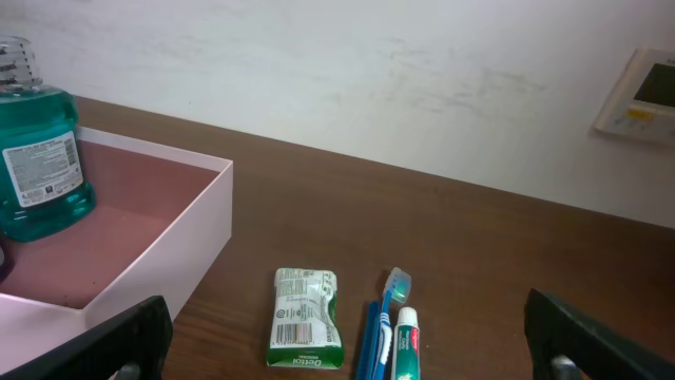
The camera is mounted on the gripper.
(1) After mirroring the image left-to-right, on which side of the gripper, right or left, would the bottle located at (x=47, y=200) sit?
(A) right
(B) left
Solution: A
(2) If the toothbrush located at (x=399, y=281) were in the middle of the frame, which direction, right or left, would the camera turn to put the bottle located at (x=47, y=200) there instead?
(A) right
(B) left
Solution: B
